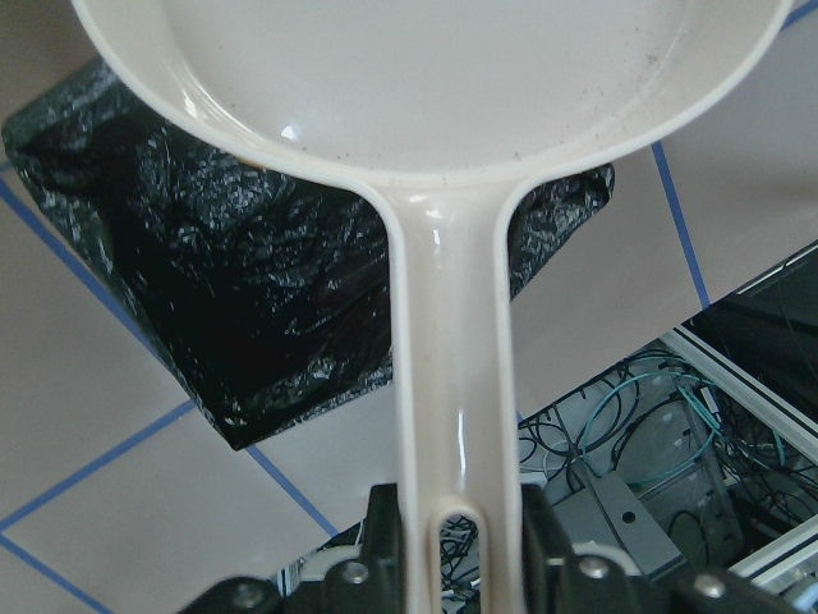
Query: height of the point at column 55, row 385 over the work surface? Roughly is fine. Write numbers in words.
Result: Zero centimetres
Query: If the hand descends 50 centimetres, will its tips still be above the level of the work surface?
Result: Nope
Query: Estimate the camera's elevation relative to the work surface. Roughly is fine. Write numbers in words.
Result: Forty-eight centimetres
